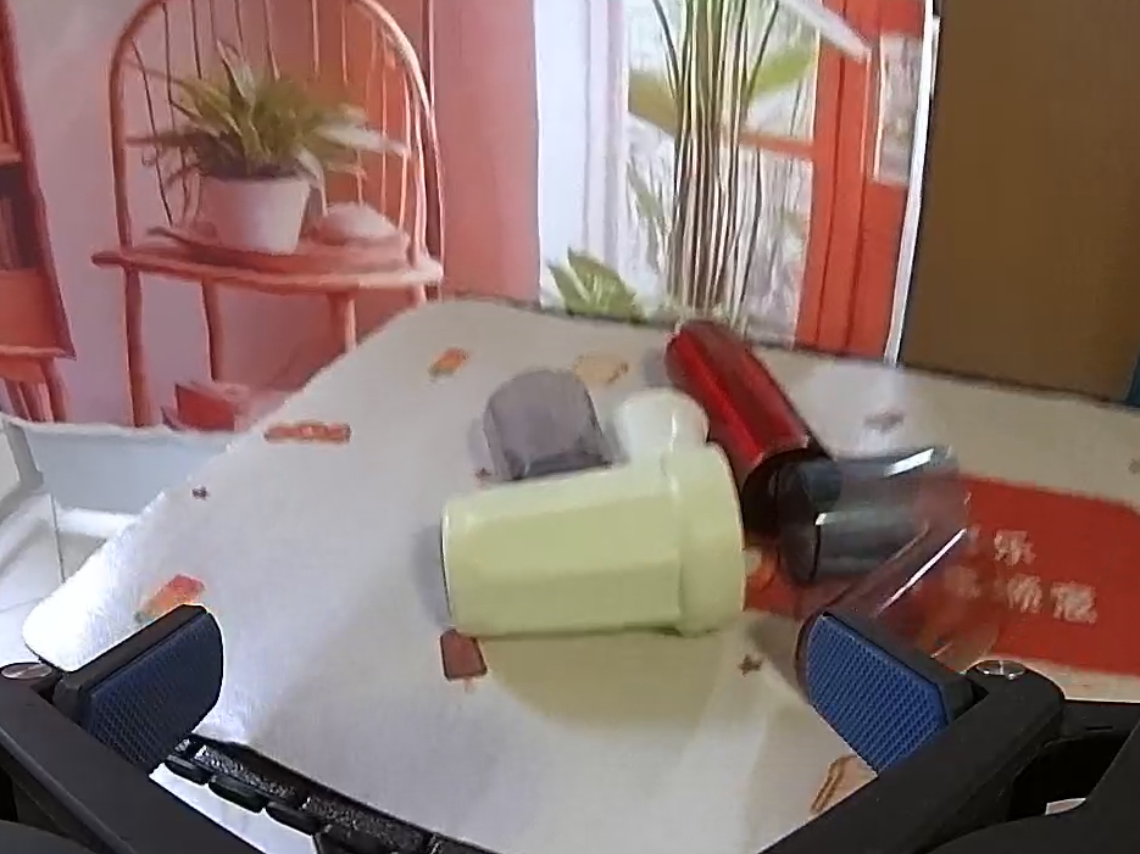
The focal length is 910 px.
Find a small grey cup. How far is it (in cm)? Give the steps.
Pixel: (541, 423)
Edges: (483, 434), (596, 413)
Size in pixels = √((596 − 483)² + (434 − 413)²) = 115 px
Actual size ≈ 6.7 cm
Distance = focal length × actual size ÷ size in pixels = 910 × 6.7 ÷ 115 = 53.0 cm
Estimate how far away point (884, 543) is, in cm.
44.6
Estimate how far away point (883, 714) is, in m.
0.111
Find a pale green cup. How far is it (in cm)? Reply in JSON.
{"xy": [588, 562], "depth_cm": 40.2}
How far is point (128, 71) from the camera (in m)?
0.941
